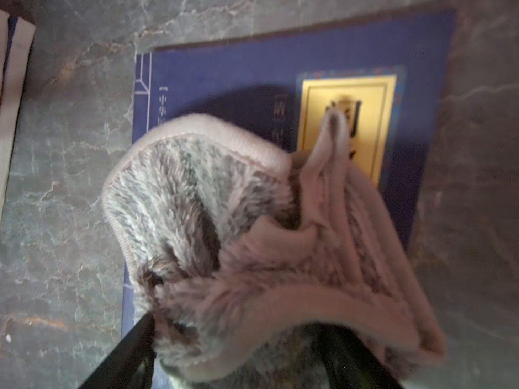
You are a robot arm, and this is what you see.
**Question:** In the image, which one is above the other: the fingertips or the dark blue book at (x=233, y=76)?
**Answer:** the dark blue book at (x=233, y=76)

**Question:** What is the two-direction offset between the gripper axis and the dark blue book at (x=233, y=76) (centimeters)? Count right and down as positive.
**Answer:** [-0.3, -8.3]

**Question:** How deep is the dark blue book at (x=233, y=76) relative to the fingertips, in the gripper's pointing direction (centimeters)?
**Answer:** 6.0

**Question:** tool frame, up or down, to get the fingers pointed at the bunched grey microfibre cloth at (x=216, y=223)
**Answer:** up

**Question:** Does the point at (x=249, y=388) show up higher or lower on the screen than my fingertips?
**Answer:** lower

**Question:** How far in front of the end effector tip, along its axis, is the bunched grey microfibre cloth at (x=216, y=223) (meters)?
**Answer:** 0.013

